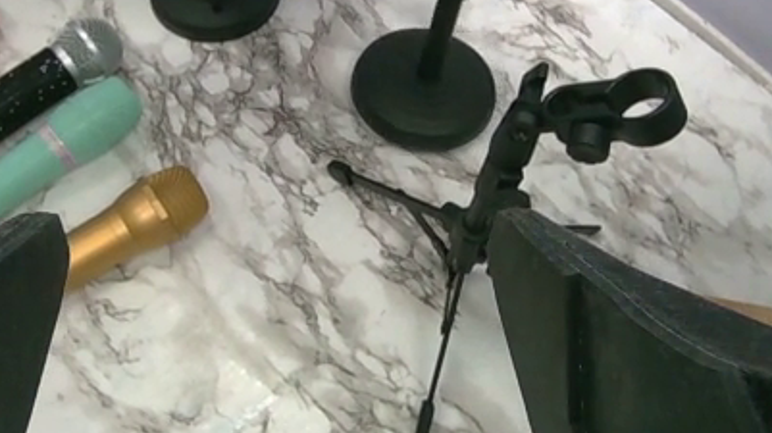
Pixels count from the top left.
Is the gripper currently to the right of the microphone at pixel (85, 52), so that it must move left?
=> Yes
How far ahead along the tool axis is the shock-mount stand at pixel (586, 116) from the TCP?
=> 12.8 centimetres
Lateral offset direction of the shock-mount stand at pixel (586, 116) relative to the TCP: left or right?
=> Right
What is the projected distance from the fingertips to the microphone at pixel (85, 52) along the approach direction?
=> 32.0 centimetres
